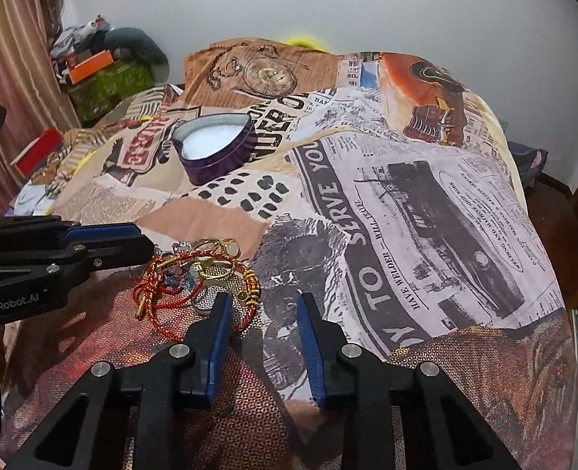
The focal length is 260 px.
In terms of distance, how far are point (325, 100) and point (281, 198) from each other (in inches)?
10.63

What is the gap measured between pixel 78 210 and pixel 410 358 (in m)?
0.355

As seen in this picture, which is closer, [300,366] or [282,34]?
[300,366]

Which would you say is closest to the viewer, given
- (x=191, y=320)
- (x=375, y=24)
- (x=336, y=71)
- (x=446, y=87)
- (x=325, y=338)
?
(x=325, y=338)

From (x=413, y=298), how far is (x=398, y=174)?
0.421 feet

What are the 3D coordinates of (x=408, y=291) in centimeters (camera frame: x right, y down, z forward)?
(7.1, 3.3, 14.0)

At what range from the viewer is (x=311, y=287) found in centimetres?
13.5

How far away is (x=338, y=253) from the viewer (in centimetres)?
15.2

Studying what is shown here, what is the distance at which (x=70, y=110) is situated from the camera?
1.142 meters

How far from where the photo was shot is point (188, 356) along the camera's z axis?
0.225 feet

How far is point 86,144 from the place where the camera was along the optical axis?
690 mm

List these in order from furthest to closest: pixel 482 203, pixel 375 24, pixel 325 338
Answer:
pixel 375 24
pixel 482 203
pixel 325 338

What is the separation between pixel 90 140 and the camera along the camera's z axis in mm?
717

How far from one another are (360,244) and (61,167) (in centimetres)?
95.7

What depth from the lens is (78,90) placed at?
1035mm

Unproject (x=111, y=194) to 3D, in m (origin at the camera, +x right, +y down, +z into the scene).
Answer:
(-0.215, -0.051, 0.264)

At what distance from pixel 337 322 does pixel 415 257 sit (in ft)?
0.261

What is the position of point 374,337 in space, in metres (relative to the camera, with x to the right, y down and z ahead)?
(0.041, 0.048, 0.114)

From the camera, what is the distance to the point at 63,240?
117 millimetres

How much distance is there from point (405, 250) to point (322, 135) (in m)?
0.145

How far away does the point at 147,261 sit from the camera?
14.3 centimetres

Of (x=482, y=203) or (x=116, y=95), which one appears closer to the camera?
(x=482, y=203)

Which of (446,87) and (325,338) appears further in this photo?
(446,87)
